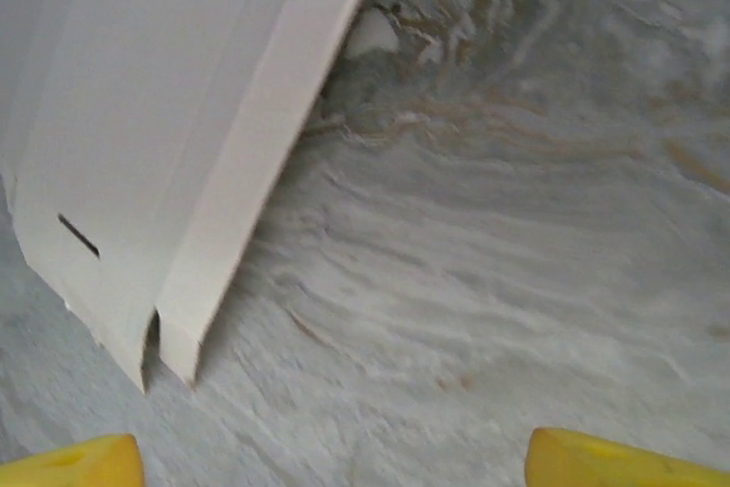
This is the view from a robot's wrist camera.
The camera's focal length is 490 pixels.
The approach-axis offset between the TCP and the cardboard at (140, 98) is 0.16 m.
The lateral offset of the cardboard at (140, 98) from the gripper fingertips is 0.08 m to the left.
